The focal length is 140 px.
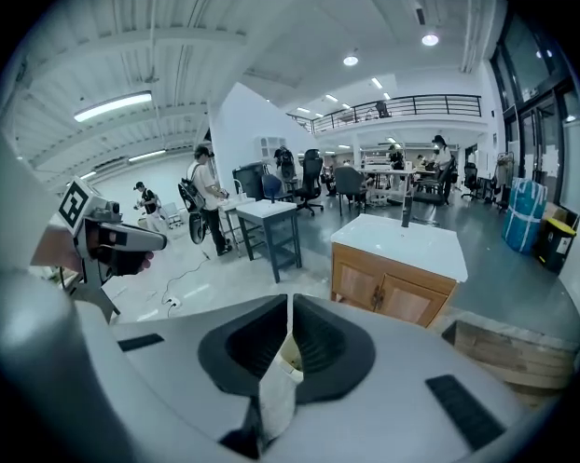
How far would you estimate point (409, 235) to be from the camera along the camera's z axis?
583 millimetres

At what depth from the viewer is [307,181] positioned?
2.264 meters

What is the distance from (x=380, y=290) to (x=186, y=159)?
6.137 meters

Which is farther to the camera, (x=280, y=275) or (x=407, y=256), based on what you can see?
(x=280, y=275)

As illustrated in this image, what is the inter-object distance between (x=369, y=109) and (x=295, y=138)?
11.395 ft

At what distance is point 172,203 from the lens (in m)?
4.118

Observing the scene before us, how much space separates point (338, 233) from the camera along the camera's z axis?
28.13 inches

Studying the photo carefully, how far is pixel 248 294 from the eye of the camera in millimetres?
1369

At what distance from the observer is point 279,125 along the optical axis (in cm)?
357.3

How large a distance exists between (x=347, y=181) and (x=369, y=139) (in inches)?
188.58

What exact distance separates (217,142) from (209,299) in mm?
2658

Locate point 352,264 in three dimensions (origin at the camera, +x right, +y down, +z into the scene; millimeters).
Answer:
(303, 159, 641)

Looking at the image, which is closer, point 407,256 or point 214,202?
point 407,256

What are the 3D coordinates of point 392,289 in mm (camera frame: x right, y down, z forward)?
(440, 252, 510)

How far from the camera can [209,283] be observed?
1.572 metres

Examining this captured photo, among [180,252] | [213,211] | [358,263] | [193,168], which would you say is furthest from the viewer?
[180,252]

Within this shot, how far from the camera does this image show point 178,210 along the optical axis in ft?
14.369

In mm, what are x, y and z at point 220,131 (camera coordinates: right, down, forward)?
(-1351, -1924, 2238)

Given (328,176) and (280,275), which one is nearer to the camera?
(280,275)

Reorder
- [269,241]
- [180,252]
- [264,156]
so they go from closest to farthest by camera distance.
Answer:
[269,241], [180,252], [264,156]

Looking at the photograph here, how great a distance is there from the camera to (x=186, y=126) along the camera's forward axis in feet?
9.163

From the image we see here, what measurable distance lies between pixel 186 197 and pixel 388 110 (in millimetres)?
6762

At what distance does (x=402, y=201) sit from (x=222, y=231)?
3423mm
